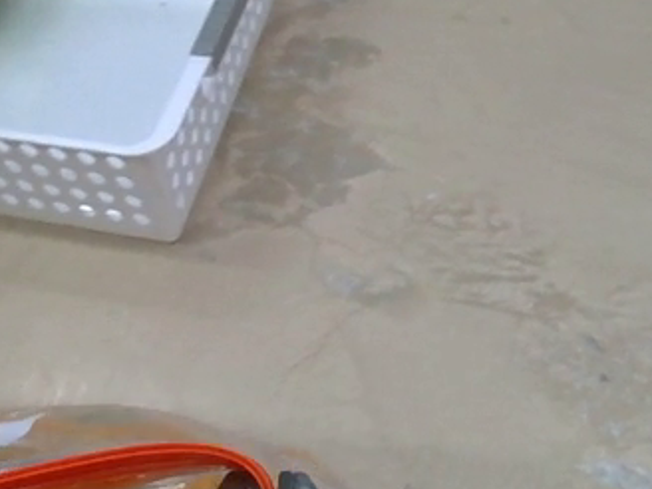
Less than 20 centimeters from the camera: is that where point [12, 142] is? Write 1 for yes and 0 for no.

0

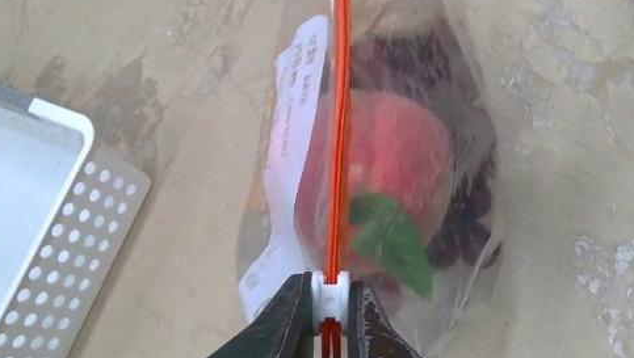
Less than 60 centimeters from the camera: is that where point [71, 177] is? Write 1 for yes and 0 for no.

1

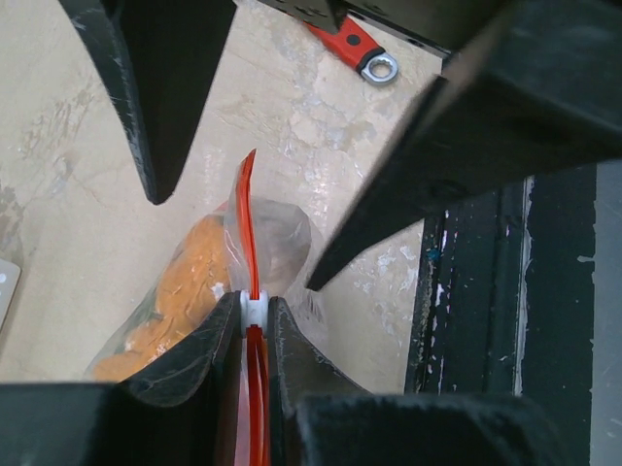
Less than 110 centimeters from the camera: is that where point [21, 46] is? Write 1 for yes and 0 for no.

1

